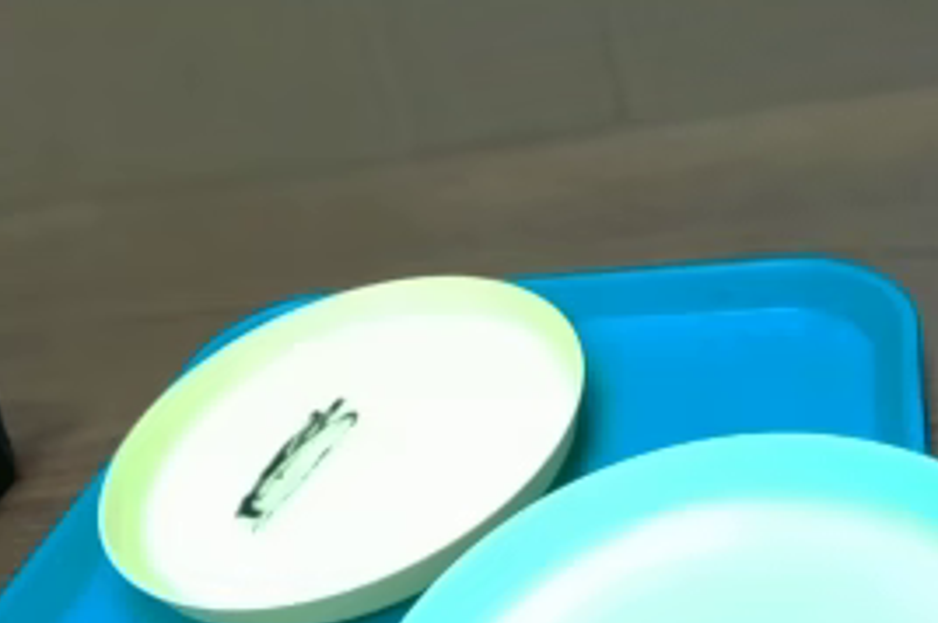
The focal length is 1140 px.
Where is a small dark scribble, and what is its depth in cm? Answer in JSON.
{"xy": [302, 453], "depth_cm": 43.4}
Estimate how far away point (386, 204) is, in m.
0.639
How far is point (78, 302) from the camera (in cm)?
63.6
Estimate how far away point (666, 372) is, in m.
0.419
